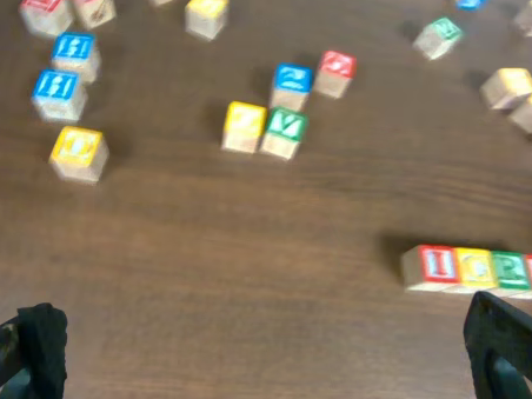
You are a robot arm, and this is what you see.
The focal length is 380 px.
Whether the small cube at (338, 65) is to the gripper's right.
Yes
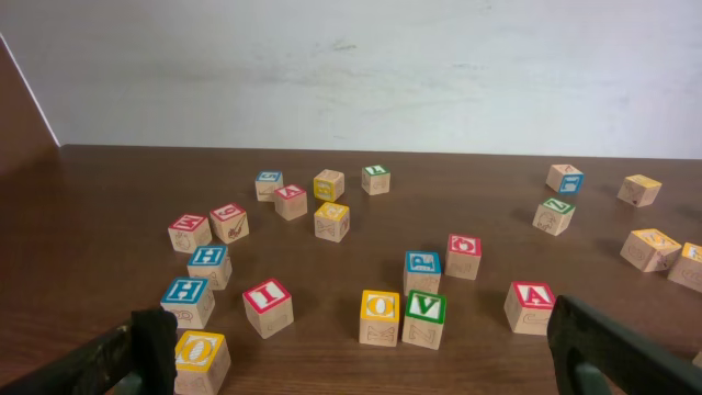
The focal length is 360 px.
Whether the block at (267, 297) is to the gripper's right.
No
